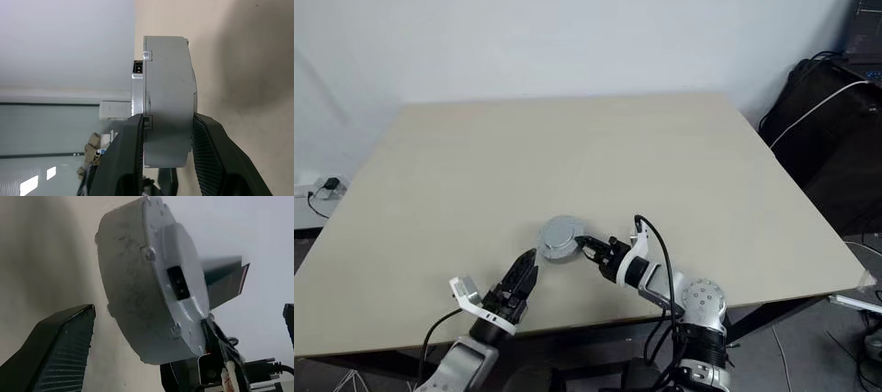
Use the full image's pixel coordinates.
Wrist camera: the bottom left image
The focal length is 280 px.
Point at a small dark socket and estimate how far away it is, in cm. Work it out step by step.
Pixel: (180, 284)
Edges: (173, 267), (183, 299)
Size in pixels = √((183 − 173)² + (299 − 267)²) = 34 px
Actual size ≈ 1.3 cm
Distance = focal length × actual size ÷ size in pixels = 280 × 1.3 ÷ 34 = 10.7 cm
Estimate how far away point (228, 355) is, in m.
0.175
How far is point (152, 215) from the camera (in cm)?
11.4
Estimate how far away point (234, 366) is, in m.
0.174
